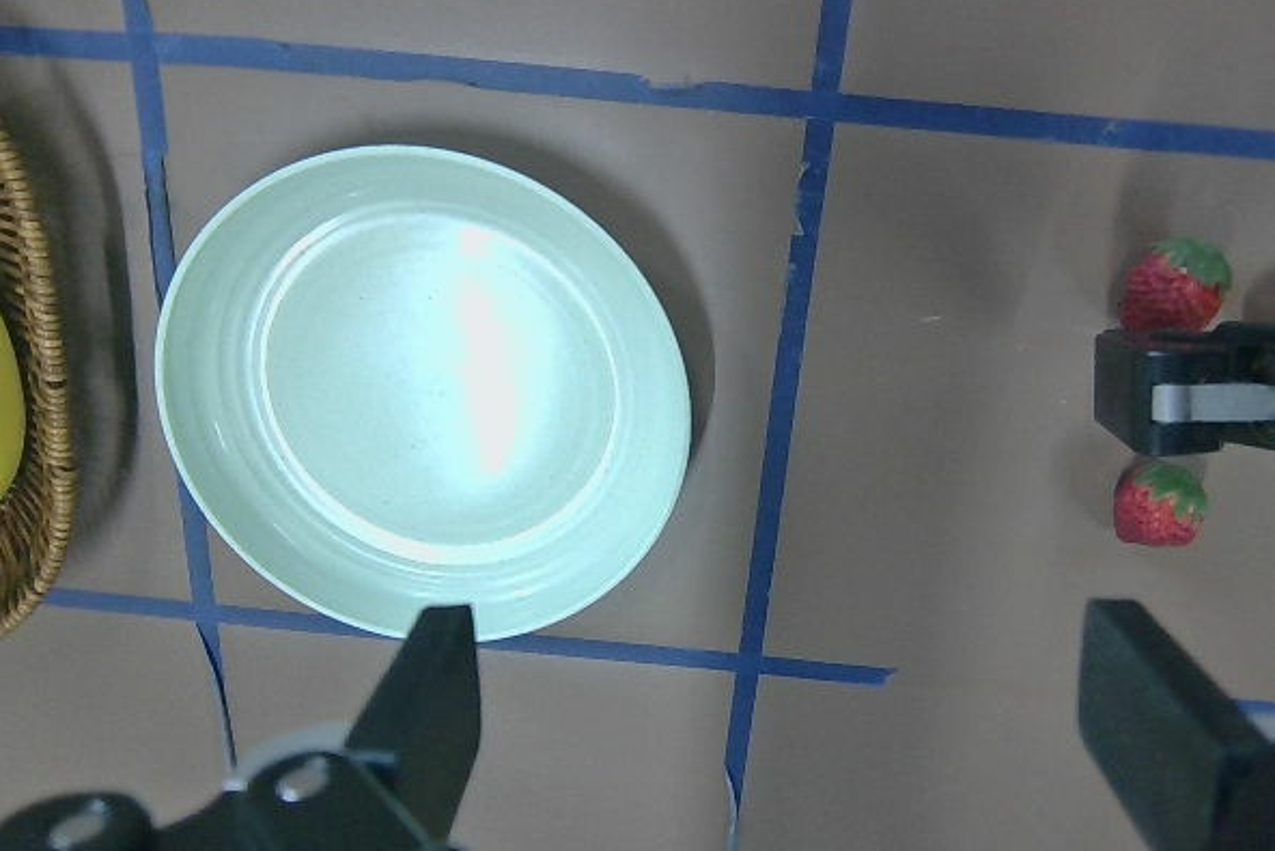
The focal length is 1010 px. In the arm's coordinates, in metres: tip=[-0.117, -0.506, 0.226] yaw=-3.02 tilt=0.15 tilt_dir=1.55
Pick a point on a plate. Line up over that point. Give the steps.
Plate: pixel (421, 380)
Going straight down, the gripper lands at: (760, 273)
Error right in the picture ≈ -0.130 m
Error up in the picture ≈ -0.039 m
Picture right, in the arm's axes = (cos(yaw), sin(yaw)) = (cos(-3.02), sin(-3.02)) = (-0.993, -0.121)
Picture up, in the arm's axes = (-sin(yaw), cos(yaw)) = (0.121, -0.993)
Move = error right × picture right + error up × picture up = -0.130 × (-0.993, -0.121) + (-0.039) × (0.121, -0.993) = (0.124, 0.054) m
New position = tip + move = (-0.117, -0.506) + (0.124, 0.054) = (0.007, -0.452) m
Distance to move = √(0.124² + 0.054²) = 0.135 m
Lined up before the move (within 0.02 m)? 0.135 ≥ 0.02, so no
